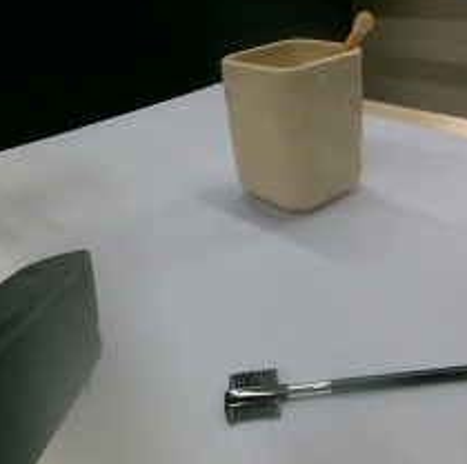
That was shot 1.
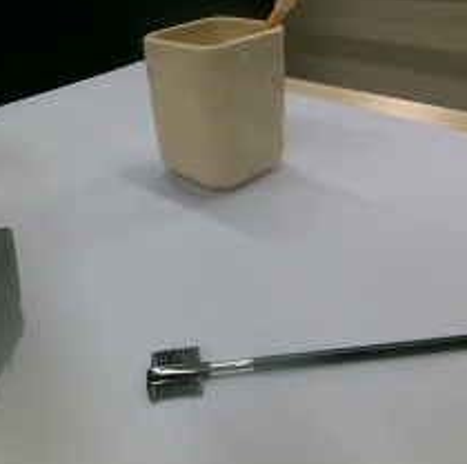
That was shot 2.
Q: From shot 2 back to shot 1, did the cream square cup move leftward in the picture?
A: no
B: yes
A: A: no
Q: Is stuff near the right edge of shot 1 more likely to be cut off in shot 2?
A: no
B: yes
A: A: no
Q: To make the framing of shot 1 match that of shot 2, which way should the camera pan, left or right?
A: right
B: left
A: A: right
